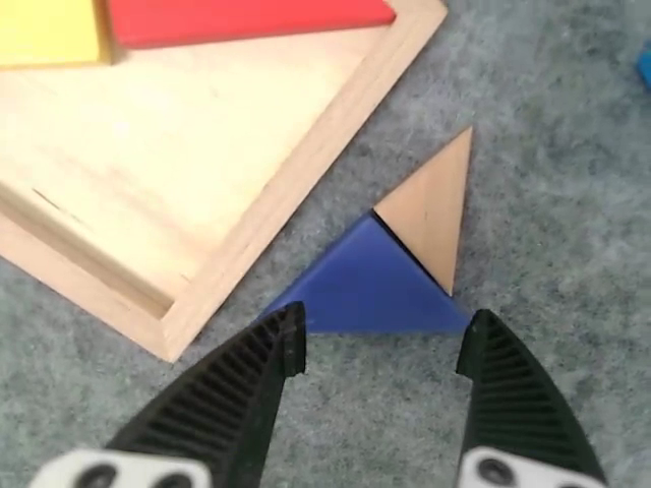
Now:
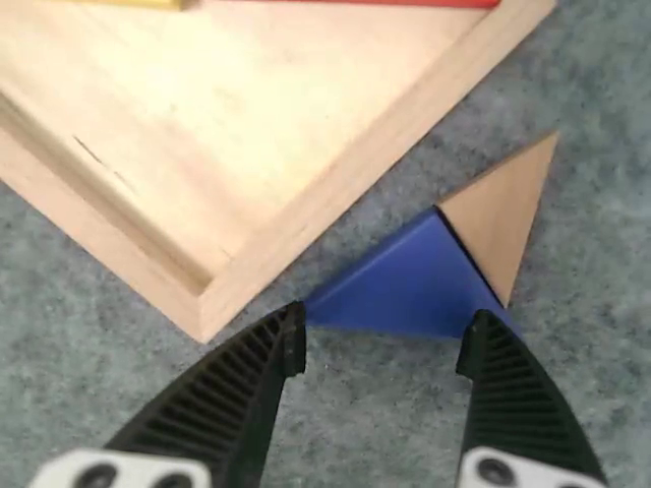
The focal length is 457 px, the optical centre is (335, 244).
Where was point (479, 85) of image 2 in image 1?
[395, 94]
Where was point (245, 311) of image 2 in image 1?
[210, 329]
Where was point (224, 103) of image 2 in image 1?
[162, 141]
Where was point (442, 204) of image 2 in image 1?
[376, 207]
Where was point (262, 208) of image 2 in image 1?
[212, 232]
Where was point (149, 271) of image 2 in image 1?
[113, 302]
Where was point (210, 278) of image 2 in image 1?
[171, 301]
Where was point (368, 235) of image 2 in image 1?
[315, 244]
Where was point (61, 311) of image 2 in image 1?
[42, 348]
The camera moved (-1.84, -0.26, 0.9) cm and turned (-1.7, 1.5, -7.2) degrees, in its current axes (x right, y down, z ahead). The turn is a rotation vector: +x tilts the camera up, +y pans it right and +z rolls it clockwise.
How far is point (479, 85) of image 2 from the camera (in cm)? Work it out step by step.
Match in image 1: (395, 94)
Lens distortion: small
Corrected for the turn = (395, 94) rotated by (1.7, -1.5, 7.2) degrees = (403, 87)
Shift in x = 403 - 479 = -76 px
Pixels from centre = 403 - 335 = 68 px
Depth = (focal length · move right - pixels from centre · move ahead) / shift = (457 · (-1.84) - 68 · 0.9) / (-76) = (-840.88 - 61.2) / (-76) = -902.08 / (-76) = 11.9 cm
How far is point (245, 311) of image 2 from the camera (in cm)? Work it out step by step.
Match in image 1: (210, 329)
Lens distortion: small
Corrected for the turn = (210, 329) rotated by (1.7, -1.5, 7.2) degrees = (189, 299)
Shift in x = 189 - 245 = -56 px
Pixels from centre = 189 - 335 = -146 px
Depth = (focal length · move right - pixels from centre · move ahead) / shift = (457 · (-1.84) - (-146) · 0.9) / (-56) = (-840.88 - (-131.4)) / (-56) = -709.48 / (-56) = 12.7 cm
